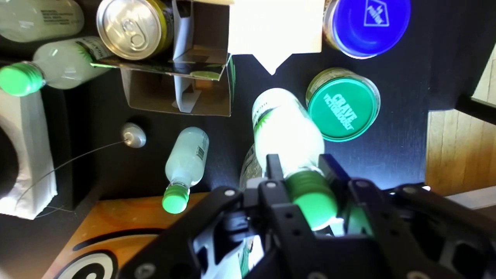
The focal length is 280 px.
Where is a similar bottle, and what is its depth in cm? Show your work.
Pixel: (188, 155)
Endpoints: (166, 162), (201, 178)
Size in pixels = √((201 − 166)² + (178 − 162)²) = 38 px
True size ≈ 4.7 cm
Distance = focal length × true size ÷ size in pixels = 280 × 4.7 ÷ 38 = 34.6 cm
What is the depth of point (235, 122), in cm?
44.3
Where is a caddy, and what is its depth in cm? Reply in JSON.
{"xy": [205, 97], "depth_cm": 36.2}
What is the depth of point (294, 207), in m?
0.103
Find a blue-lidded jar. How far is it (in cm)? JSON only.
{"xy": [372, 23], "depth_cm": 32.8}
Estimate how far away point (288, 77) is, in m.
0.417
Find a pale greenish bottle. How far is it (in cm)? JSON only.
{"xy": [287, 131], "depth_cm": 19.3}
